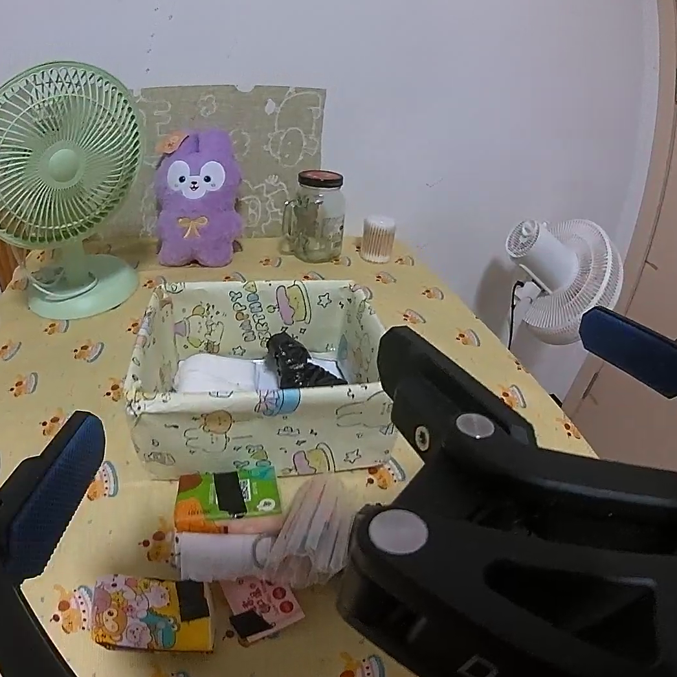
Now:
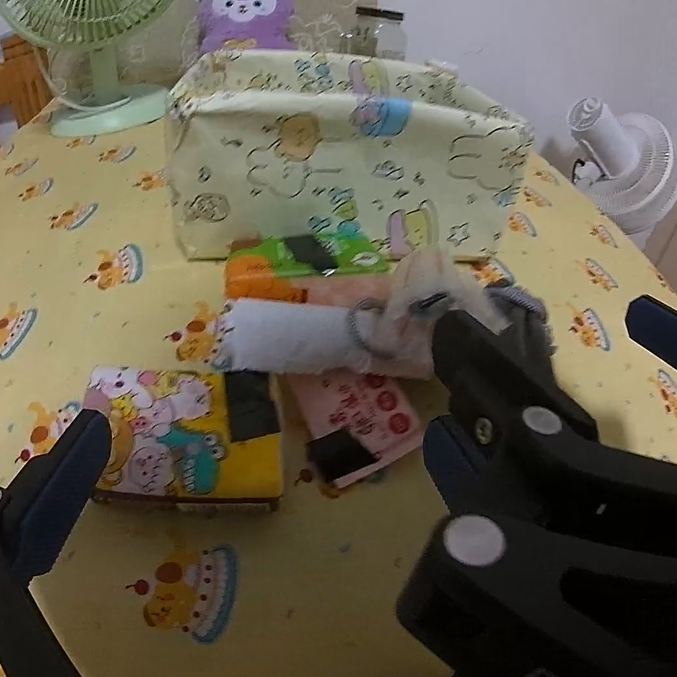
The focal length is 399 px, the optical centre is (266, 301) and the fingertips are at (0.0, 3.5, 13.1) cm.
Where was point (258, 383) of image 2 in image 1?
[196, 588]
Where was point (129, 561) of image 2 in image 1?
out of view
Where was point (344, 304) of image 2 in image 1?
[253, 532]
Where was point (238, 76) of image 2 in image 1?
[182, 306]
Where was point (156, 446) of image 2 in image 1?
[140, 623]
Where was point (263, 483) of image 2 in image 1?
[201, 643]
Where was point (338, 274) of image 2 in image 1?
[248, 516]
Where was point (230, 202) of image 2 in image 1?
[175, 457]
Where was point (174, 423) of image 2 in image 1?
[148, 609]
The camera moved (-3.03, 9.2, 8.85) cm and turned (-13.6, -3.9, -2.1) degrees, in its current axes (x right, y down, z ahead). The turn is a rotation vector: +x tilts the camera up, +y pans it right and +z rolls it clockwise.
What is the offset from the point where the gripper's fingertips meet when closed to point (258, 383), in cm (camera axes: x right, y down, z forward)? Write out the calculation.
Same point in image 1: (196, 588)
Lens distortion: too large to triangulate
Depth by eye ≈ 14.2 cm
Right of the camera = (x − centre x) × depth ÷ focal length = (258 − 266) × 14.2 ÷ 399 = -0.3 cm
Down from the camera = (y − centre y) × depth ÷ focal length = (383 − 301) × 14.2 ÷ 399 = 2.9 cm
Offset = (right, down, depth) − fingertips = (-0.3, 2.9, 14.2) − (0.0, 3.5, 13.1) = (-0.3, -0.6, 1.1) cm
Between the fingers? maybe
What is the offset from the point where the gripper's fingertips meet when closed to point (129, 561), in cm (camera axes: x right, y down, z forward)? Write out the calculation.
Same point in image 1: out of view, so can't triangulate
Depth by eye ≈ 11.2 cm
Right of the camera ≈ -4.8 cm
Down from the camera ≈ 9.1 cm
Offset = (right, down, depth) − fingertips = (-4.8, 9.1, 11.2) − (0.0, 3.5, 13.1) = (-4.8, 5.6, -1.9) cm
Between the fingers? no
